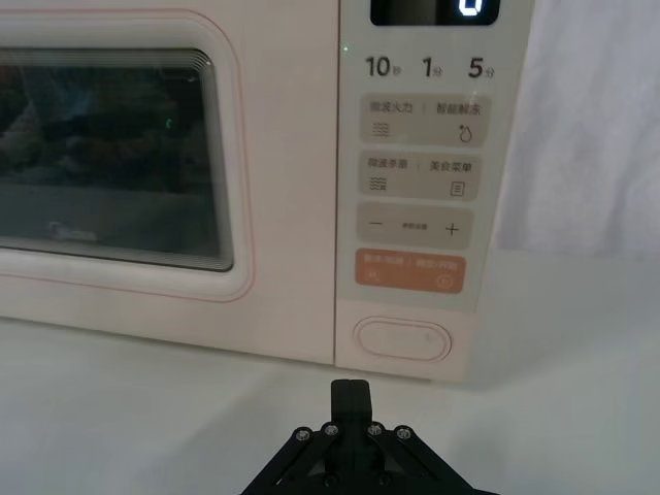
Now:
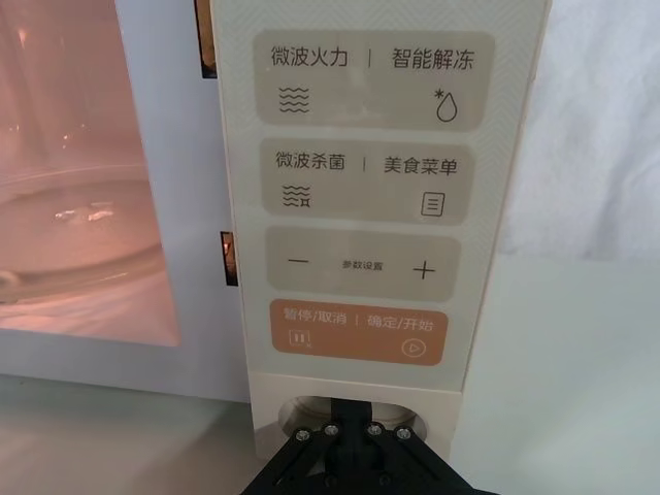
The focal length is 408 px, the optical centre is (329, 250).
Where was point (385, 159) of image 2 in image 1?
[430, 162]
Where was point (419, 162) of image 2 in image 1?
[450, 164]
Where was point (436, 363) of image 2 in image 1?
[458, 292]
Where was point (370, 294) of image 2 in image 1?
[418, 244]
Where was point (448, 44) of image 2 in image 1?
[466, 102]
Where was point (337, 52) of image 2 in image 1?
[406, 104]
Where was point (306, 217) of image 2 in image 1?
[383, 196]
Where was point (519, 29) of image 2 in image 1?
[504, 94]
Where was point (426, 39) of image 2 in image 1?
[454, 99]
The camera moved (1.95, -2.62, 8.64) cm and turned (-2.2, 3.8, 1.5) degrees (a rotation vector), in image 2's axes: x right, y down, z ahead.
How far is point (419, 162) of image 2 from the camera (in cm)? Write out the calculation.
Same point in image 1: (450, 164)
Lens distortion: small
Without the rotation = (450, 164) rotated by (2.2, -3.8, -1.5) degrees = (420, 146)
Disparity in y = 146 - 162 = -16 px
Pixels from centre = 146 - 250 = -104 px
Depth = (focal length * move down - pixels from centre * move ahead) / disparity = (408 * (-2.62) - (-104) * 8.64) / (-16) = (-1068.96 - (-898.56)) / (-16) = -170.4 / (-16) = 10.7 cm
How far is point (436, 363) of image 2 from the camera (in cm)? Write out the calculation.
Same point in image 1: (458, 292)
Lens distortion: small
Without the rotation = (458, 292) rotated by (2.2, -3.8, -1.5) degrees = (429, 273)
Disparity in y = 273 - 363 = -90 px
Pixels from centre = 273 - 250 = 23 px
Depth = (focal length * move down - pixels from centre * move ahead) / disparity = (408 * (-2.62) - 23 * 8.64) / (-90) = (-1068.96 - 198.72) / (-90) = -1267.68 / (-90) = 14.1 cm
